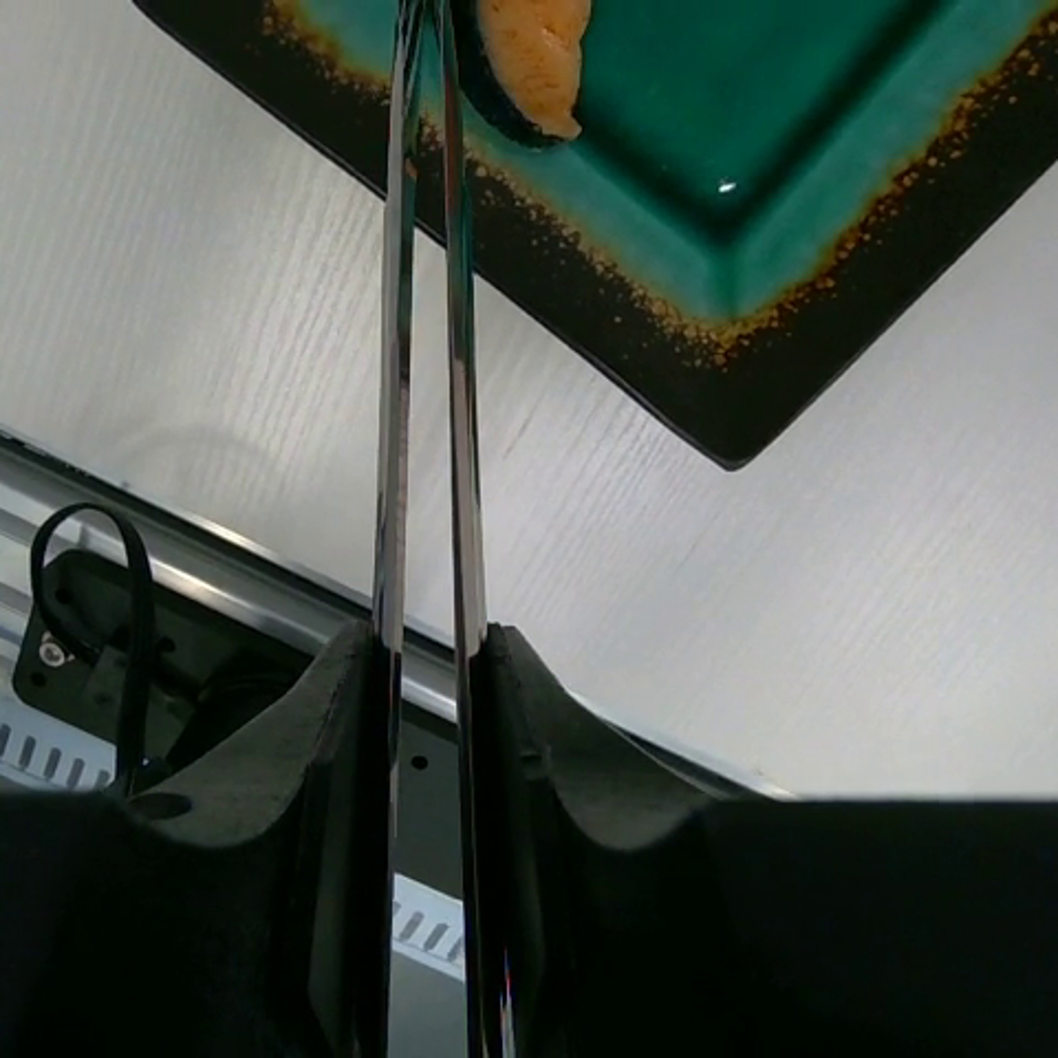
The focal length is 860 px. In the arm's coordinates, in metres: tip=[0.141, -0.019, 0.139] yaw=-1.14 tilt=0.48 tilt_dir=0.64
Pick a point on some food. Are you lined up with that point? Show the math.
Food: at (521, 45)
Spot straight below the gripper: (489, 437)
Gap right in the image ~ 0.006 m
Gap up in the image ~ 0.106 m
Image right, in the arm's axes = (cos(yaw), sin(yaw)) = (cos(-1.14), sin(-1.14)) = (0.418, -0.909)
Image up, in the arm's axes = (-sin(yaw), cos(yaw)) = (0.909, 0.418)
Move = gap right * image right + gap up * image up = 0.006 * (0.418, -0.909) + 0.106 * (0.909, 0.418) = (0.099, 0.039) m
Target = tip + move = (0.141, -0.019) + (0.099, 0.039) = (0.240, 0.020) m
Distance to move = sqrt(0.099**2 + 0.039**2) = 0.106 m
Lined up (within 0.02 m)? 0.106 >= 0.02, so no
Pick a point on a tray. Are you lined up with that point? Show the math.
Tray: at (781, 166)
Spot straight below the gripper: (489, 437)
Gap right in the image ~ 0.074 m
Gap up in the image ~ 0.079 m
Image right, in the arm's axes = (cos(yaw), sin(yaw)) = (cos(-1.14), sin(-1.14)) = (0.418, -0.909)
Image up, in the arm's axes = (-sin(yaw), cos(yaw)) = (0.909, 0.418)
Move = gap right * image right + gap up * image up = 0.074 * (0.418, -0.909) + 0.079 * (0.909, 0.418) = (0.103, -0.034) m
Target = tip + move = (0.141, -0.019) + (0.103, -0.034) = (0.244, -0.053) m
Distance to move = sqrt(0.103**2 + (-0.034)**2) = 0.108 m
Lined up (within 0.02 m)? 0.108 >= 0.02, so no
